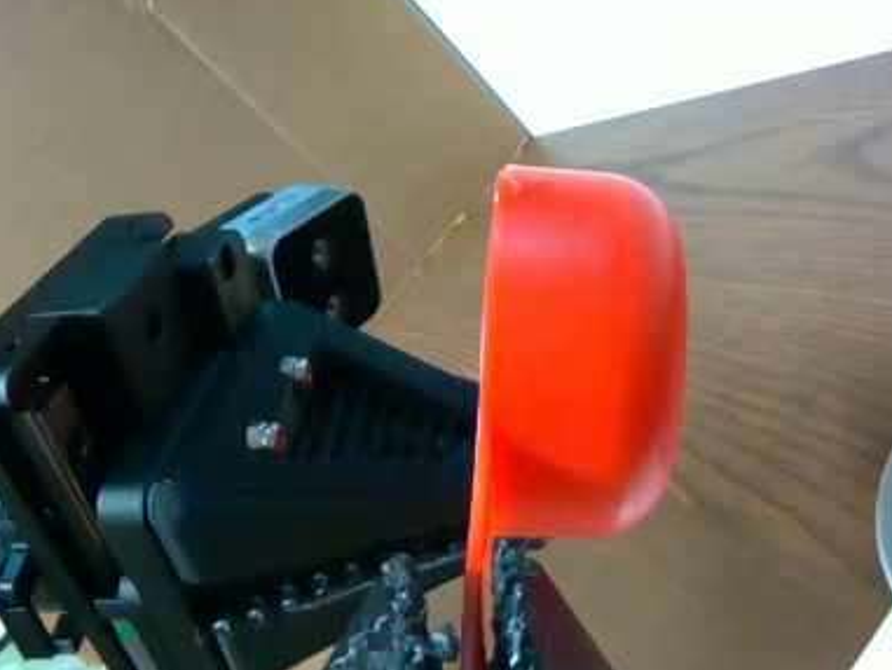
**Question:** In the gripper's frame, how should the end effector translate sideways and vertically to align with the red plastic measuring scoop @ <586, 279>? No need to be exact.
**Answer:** Right: 2 cm; up: 4 cm.

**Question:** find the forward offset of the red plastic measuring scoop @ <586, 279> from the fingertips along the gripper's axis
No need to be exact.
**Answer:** 2 cm.

